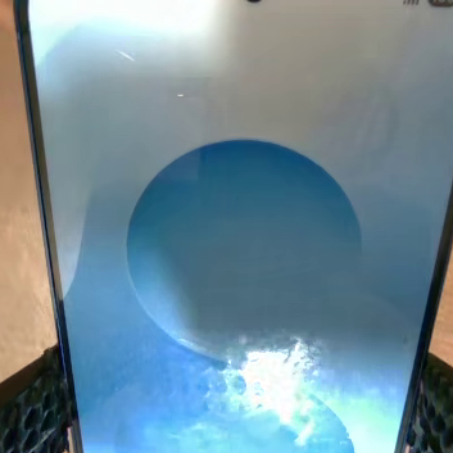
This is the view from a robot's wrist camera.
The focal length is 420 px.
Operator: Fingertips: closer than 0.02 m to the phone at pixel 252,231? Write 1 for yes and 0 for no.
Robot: 0
